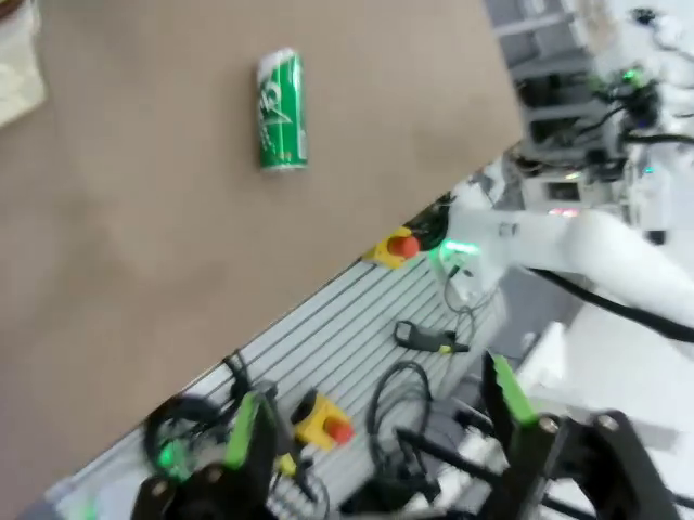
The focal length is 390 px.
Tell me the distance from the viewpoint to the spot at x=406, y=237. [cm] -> 63.1
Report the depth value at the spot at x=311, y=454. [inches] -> 24.0
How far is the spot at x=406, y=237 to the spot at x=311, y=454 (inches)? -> 15.5
